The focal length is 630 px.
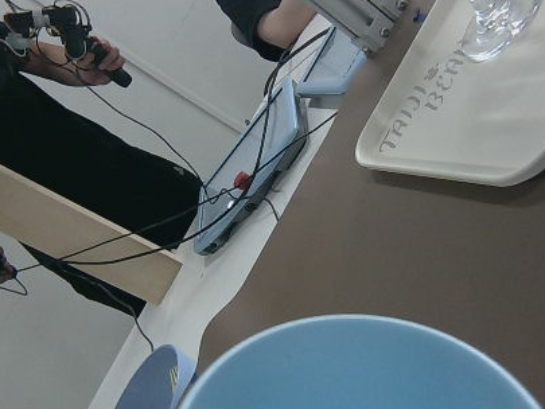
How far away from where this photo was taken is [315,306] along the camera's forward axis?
475mm

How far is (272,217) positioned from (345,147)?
36.1cm

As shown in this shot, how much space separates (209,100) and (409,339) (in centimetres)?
240.0

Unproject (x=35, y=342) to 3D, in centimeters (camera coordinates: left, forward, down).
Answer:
(89.1, 240.7, 52.1)

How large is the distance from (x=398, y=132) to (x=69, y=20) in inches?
32.52

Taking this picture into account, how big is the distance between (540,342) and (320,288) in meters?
0.216

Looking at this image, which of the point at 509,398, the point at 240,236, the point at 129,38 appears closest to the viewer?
the point at 509,398

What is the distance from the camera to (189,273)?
44.17 inches

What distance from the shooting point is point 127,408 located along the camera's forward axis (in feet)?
2.556

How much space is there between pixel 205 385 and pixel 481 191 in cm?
25.7

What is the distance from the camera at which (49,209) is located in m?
1.119

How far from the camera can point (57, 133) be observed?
4.825 ft

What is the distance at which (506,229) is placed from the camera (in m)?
0.339

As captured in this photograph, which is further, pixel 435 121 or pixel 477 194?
pixel 435 121

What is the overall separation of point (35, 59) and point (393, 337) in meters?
1.520

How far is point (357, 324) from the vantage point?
17.8 cm

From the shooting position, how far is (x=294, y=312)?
0.497 metres

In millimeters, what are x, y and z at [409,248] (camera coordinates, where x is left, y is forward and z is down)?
(-90, 408, 29)

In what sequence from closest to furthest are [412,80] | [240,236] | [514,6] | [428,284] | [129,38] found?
1. [428,284]
2. [514,6]
3. [412,80]
4. [240,236]
5. [129,38]

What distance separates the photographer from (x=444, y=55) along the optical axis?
19.52 inches

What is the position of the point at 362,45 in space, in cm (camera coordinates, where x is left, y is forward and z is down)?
(-8.9, 61.4, -15.7)

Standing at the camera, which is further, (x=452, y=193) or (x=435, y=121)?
(x=435, y=121)

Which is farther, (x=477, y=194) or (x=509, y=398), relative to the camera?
(x=477, y=194)
